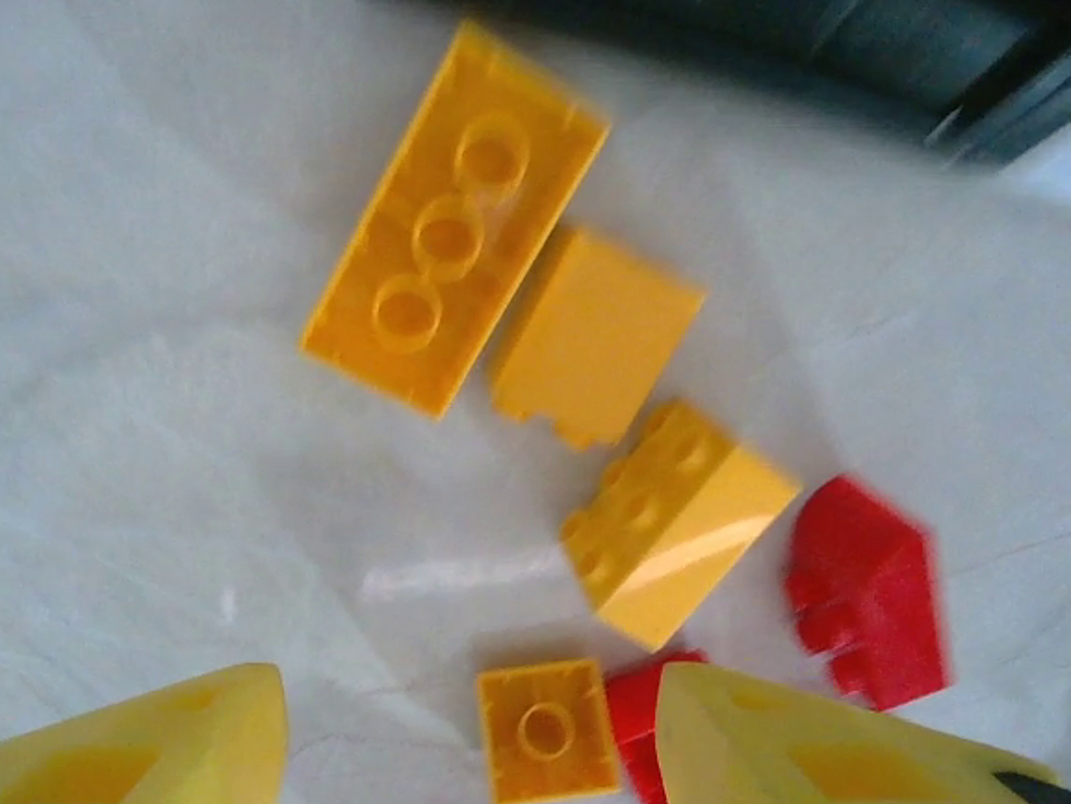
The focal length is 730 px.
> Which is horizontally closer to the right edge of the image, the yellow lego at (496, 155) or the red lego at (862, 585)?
The red lego
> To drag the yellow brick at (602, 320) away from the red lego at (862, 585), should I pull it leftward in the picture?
Yes
